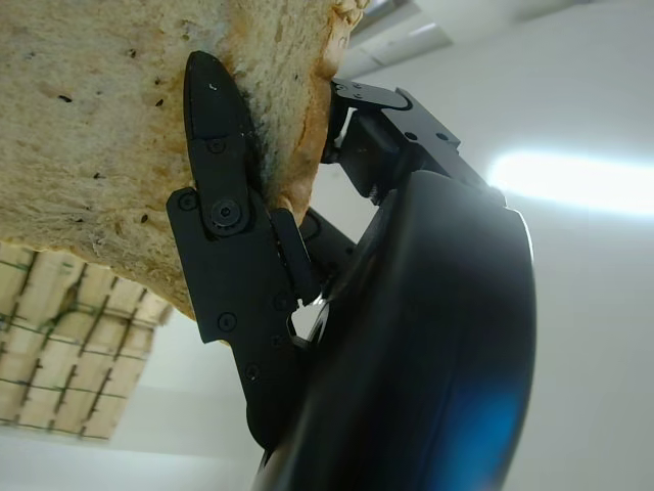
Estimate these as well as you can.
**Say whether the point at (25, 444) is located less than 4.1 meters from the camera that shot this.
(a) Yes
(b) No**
(a) Yes

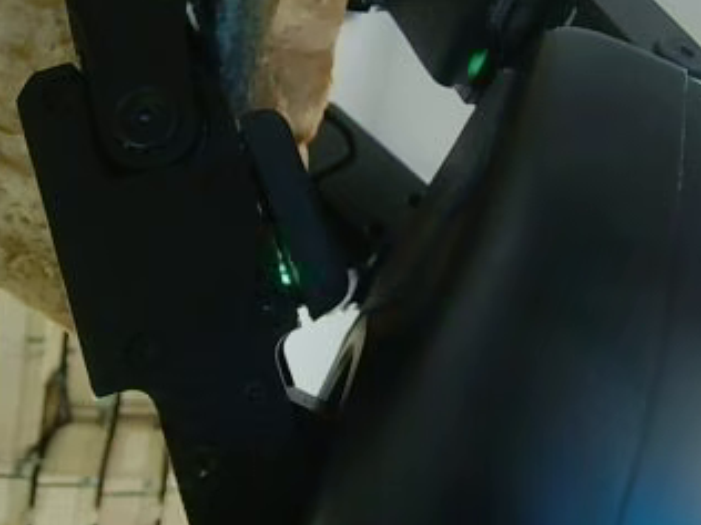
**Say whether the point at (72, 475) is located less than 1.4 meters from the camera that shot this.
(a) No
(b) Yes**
(a) No

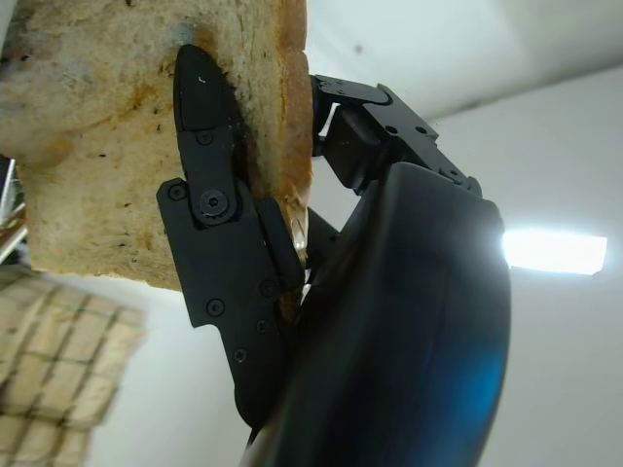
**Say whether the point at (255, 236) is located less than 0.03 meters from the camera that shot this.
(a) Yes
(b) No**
(b) No

